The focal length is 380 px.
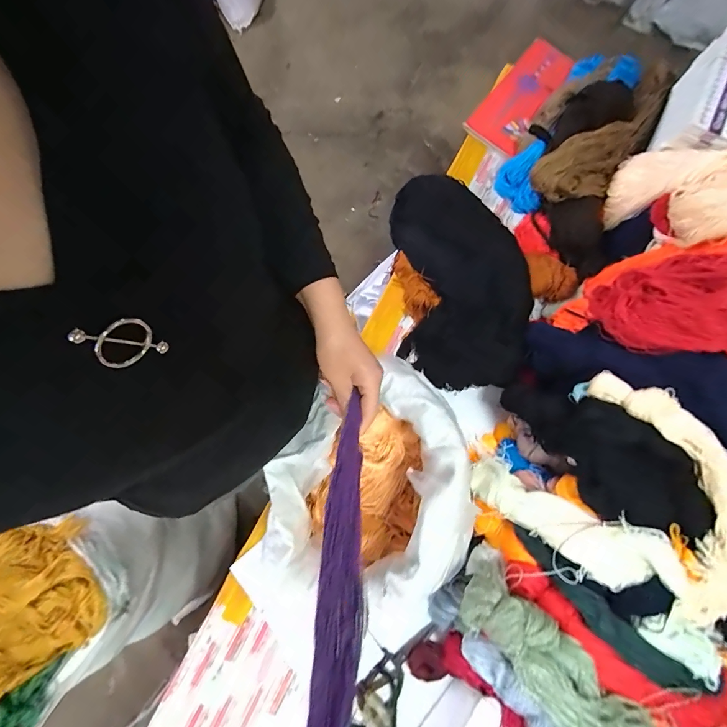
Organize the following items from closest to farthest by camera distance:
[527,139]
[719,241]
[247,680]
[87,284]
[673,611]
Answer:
[87,284] → [673,611] → [719,241] → [247,680] → [527,139]

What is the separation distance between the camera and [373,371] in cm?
39.9

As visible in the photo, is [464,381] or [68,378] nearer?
[68,378]

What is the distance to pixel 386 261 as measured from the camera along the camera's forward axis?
140.3 centimetres

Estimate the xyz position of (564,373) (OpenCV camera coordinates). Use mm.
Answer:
(356, 18, 678)

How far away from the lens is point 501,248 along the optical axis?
2.515 feet

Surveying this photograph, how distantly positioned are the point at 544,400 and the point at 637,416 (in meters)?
0.14

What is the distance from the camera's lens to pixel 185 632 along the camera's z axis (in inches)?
52.52

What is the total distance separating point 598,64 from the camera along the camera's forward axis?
977 mm

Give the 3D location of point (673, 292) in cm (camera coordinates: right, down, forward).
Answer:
(48.8, -11.2, 60.4)

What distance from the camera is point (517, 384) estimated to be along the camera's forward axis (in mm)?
739

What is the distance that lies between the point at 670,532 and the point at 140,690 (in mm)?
1578

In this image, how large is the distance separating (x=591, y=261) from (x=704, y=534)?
1.783ft

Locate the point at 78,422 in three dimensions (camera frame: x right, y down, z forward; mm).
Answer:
(-260, 54, 349)

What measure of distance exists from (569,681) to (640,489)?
27.6cm

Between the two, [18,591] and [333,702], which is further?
[18,591]

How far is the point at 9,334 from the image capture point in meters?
0.33

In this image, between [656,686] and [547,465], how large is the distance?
0.31m

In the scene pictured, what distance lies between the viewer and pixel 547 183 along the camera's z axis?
82.6 centimetres

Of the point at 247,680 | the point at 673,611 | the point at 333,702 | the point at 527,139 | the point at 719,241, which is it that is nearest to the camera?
the point at 333,702

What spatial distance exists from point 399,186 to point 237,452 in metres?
1.57

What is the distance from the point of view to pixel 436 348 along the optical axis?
33.12 inches
